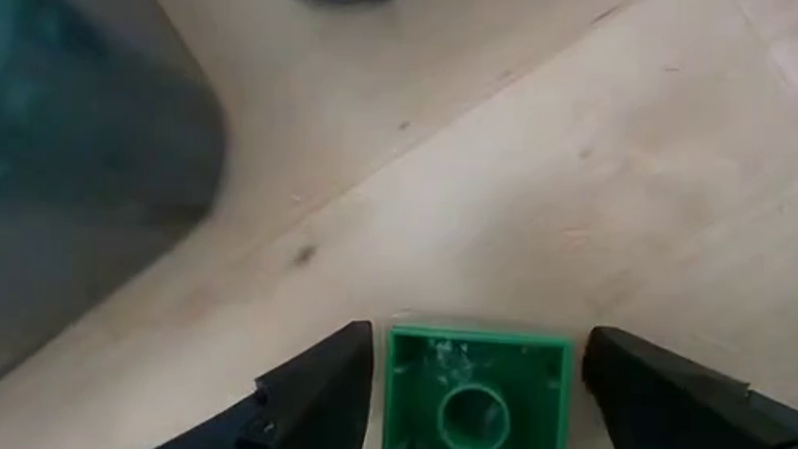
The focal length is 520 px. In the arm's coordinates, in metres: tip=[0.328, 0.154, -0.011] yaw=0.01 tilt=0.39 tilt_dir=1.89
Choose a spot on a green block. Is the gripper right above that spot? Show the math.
Green block: pixel (475, 382)
Where the gripper would land: (483, 355)
Error right in the picture ≈ -0.001 m
Error up in the picture ≈ -0.004 m
Picture right, in the arm's axes = (cos(yaw), sin(yaw)) = (cos(0.01), sin(0.01)) = (1.000, 0.010)
Picture up, in the arm's axes = (-sin(yaw), cos(yaw)) = (-0.010, 1.000)
Move = error right × picture right + error up × picture up = -0.001 × (1.000, 0.010) + (-0.004) × (-0.010, 1.000) = (-0.001, -0.004) m
Target = tip + move = (0.328, 0.154) + (-0.001, -0.004) = (0.327, 0.150) m
Length of the move = √((-0.001)² + (-0.004)²) = 0.004 m
Lined up (within 0.02 m)? 0.004 < 0.02, so yes
